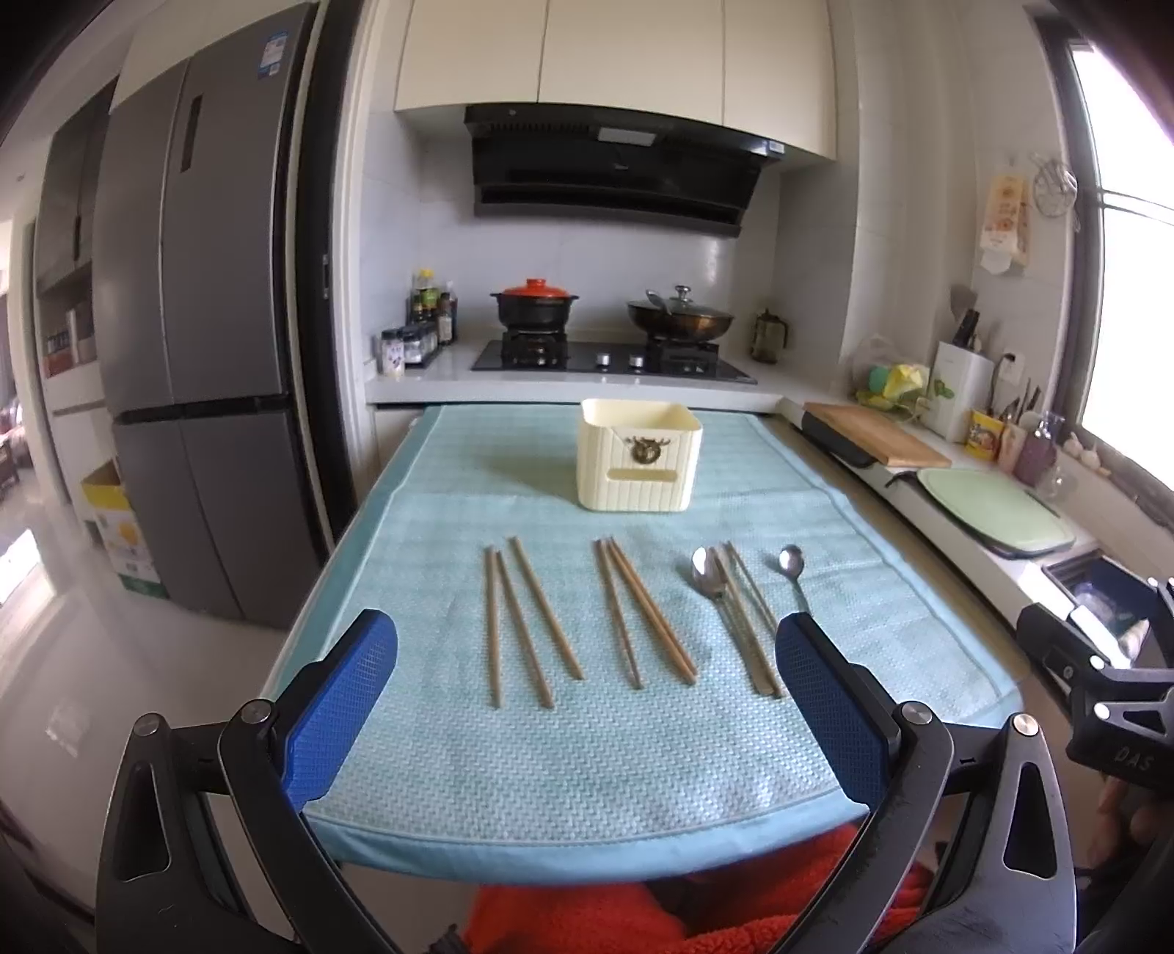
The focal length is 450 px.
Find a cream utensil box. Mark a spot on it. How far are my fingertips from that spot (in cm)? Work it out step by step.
Where the fingertips would meet: pixel (582, 603), depth ≈ 13.1 cm
Cream utensil box: pixel (637, 448), depth ≈ 58.8 cm
Ahead = object depth - fingertip depth = 58.8 - 13.1 = 45.7 cm
Right of the fingertips ≈ 7.1 cm
Down from the fingertips ≈ -8.3 cm
Total distance = √(ahead² + right² + down²) = √(45.7² + 7.1² + (-8.3)²) = 47.0 cm
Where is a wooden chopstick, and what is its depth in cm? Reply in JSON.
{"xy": [527, 571], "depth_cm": 50.5}
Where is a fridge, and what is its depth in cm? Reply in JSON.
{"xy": [246, 478], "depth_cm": 96.6}
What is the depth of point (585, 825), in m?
0.249
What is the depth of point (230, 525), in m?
1.023
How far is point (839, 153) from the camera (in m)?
0.910
